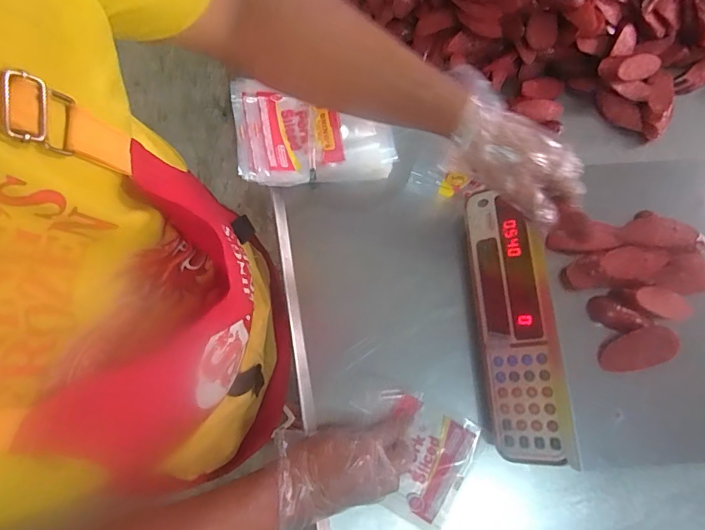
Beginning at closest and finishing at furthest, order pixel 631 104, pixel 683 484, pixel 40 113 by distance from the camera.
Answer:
pixel 40 113
pixel 683 484
pixel 631 104

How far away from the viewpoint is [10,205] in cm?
21.7

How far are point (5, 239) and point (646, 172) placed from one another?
664 millimetres

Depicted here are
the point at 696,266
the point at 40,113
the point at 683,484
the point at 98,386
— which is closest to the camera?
the point at 40,113

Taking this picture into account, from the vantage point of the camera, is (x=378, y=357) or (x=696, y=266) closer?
(x=696, y=266)

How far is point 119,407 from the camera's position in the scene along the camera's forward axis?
300mm

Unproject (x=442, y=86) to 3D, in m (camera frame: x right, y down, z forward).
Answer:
(0.089, -0.176, 0.440)

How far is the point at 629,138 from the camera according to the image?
69.5cm

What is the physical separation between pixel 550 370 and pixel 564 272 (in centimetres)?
11.8

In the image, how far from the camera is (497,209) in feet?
1.960

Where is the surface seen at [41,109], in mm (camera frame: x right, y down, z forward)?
(-152, -76, 218)

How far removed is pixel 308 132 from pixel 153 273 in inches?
15.79

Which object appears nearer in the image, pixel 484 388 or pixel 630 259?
pixel 630 259

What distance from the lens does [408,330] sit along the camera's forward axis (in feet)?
2.120

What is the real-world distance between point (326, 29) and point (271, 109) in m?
0.251

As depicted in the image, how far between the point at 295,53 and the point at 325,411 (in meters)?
0.439

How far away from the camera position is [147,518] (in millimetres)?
420

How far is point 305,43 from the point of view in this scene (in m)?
0.427

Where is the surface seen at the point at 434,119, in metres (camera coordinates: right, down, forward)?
(0.082, -0.145, 0.444)

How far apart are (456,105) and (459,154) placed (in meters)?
0.049

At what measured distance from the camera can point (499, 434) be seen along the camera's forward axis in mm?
554

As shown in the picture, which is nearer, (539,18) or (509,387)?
(509,387)

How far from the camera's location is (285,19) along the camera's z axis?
1.359 feet
